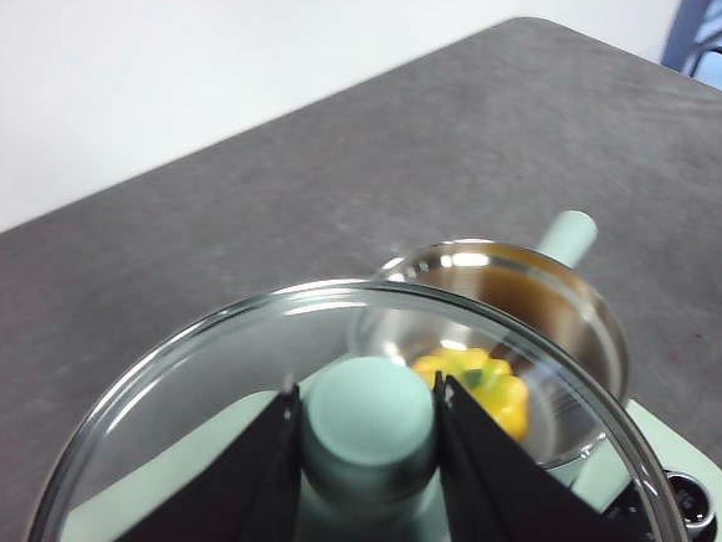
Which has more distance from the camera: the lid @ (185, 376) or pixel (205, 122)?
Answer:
pixel (205, 122)
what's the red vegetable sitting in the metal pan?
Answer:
the vegetable-looking thing in the pan is yellow, not red, and it looks like a bell pepper.
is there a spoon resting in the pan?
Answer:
no, no spoon in it
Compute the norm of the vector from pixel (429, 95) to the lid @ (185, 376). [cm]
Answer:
about 68.7 cm
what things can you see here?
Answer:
glass lid, metal pan, yellow pepper, toy-like stove, dark tabletop, gripper fingers
